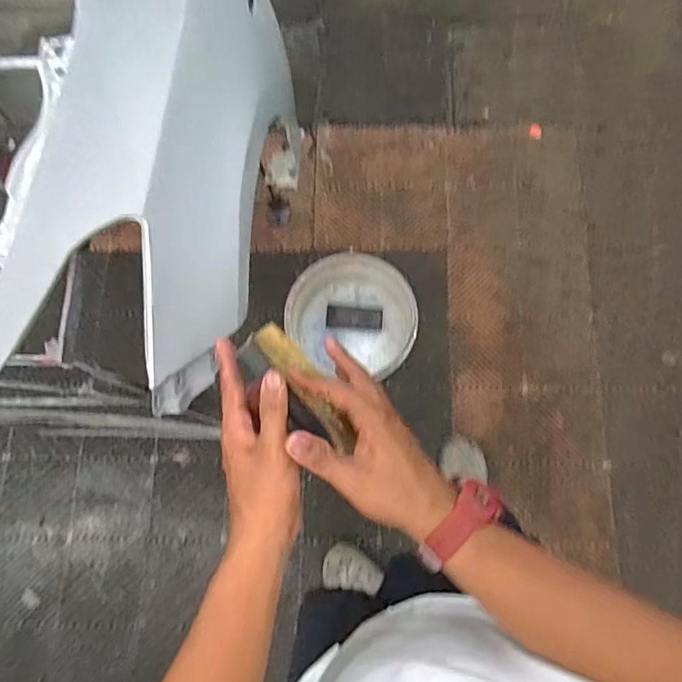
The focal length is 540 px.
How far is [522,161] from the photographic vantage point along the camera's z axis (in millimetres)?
1593

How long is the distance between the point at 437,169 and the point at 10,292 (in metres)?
1.33

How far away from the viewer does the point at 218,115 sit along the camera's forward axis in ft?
2.32

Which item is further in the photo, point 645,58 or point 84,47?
point 645,58

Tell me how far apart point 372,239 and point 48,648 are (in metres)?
1.34

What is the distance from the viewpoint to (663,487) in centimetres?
139.3

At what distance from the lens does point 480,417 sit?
143.7 centimetres

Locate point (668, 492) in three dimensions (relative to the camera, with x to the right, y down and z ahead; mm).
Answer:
(845, 390, 1388)

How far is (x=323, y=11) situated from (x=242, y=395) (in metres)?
1.71

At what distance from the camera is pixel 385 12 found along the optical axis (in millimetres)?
1754

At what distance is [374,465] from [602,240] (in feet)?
4.59

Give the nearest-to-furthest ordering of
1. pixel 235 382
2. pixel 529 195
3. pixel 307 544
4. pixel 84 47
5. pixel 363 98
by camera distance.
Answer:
pixel 235 382 < pixel 84 47 < pixel 307 544 < pixel 529 195 < pixel 363 98

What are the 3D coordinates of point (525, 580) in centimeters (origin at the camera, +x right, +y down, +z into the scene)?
(13.3, 17.2, 39.2)

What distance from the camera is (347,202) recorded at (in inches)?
63.15

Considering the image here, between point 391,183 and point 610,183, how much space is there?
65.4 cm

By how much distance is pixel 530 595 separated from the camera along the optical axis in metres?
0.39

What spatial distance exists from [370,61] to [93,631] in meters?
1.82

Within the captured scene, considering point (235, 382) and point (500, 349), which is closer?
point (235, 382)

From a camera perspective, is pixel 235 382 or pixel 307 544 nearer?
pixel 235 382

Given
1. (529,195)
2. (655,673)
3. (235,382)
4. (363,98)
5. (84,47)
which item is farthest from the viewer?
(363,98)

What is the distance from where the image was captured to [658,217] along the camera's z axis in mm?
1546

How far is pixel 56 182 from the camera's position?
0.55 m

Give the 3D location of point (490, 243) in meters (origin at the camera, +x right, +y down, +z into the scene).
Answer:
(0.433, -0.283, 1.539)
